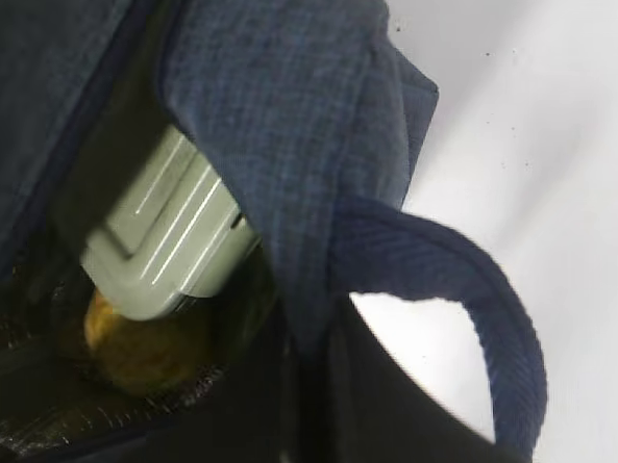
Input: What is the distance between the camera and the spot at [559, 266], in cm?
Output: 28.7 centimetres.
Input: Distance from camera: which is greater, the spot at [560, 208] or the spot at [253, 379]?
Output: The spot at [560, 208].
Input: Estimate the distance that separates the spot at [559, 266] and the spot at [280, 357]. (in cm)
Output: 24.8 centimetres.
Input: is the spot at [280, 357] more distant from the lens than the spot at [110, 179]
True or false?
Output: False.
Input: How far back from the lens is the spot at [564, 186], in cm?
Output: 28.1 centimetres.
Input: the depth at the spot at [440, 21], in cm?
Output: 27.7 centimetres.
